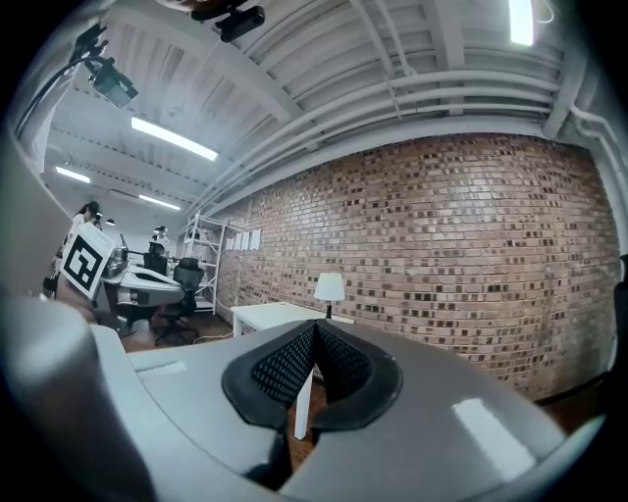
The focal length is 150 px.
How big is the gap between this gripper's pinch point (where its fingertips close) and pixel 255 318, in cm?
105.0

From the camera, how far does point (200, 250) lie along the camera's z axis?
263.8cm

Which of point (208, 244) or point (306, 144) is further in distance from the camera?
point (208, 244)

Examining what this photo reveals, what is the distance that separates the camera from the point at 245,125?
5.461 ft

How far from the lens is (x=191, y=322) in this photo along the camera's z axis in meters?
1.922

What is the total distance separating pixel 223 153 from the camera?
7.190ft

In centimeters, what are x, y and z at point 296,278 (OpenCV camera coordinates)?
(-19.7, 32.8, 152.9)

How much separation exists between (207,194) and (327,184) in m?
3.253

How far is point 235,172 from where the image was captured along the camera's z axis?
245.0cm

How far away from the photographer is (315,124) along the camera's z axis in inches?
60.73

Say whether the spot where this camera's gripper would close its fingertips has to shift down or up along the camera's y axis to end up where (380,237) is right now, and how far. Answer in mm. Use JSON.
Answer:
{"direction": "up", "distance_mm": 134}

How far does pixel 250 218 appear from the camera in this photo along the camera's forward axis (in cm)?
230.3

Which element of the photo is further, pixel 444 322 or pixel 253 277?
pixel 253 277

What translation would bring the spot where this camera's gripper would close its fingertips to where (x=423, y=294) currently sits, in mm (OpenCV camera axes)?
(765, 276, 773)

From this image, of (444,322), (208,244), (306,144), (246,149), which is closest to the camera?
(444,322)

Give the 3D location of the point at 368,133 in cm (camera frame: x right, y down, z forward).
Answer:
(58.7, -126.7, 134.9)

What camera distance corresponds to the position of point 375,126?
51.83 inches

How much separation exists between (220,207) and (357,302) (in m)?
3.827

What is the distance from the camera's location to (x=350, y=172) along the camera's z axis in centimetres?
139.9

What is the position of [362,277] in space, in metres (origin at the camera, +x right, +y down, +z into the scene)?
(0.381, 0.244, 1.154)

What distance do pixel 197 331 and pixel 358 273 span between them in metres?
2.401

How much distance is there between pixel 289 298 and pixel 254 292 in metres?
0.670

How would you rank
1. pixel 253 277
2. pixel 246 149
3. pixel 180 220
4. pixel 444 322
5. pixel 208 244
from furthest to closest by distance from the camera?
1. pixel 180 220
2. pixel 208 244
3. pixel 246 149
4. pixel 253 277
5. pixel 444 322

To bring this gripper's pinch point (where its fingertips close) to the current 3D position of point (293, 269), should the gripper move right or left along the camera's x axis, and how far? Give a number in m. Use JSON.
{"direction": "left", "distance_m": 0.226}

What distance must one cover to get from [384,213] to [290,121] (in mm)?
1427

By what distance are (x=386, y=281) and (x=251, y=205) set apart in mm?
2323

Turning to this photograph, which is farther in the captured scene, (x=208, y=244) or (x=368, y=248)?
(x=208, y=244)
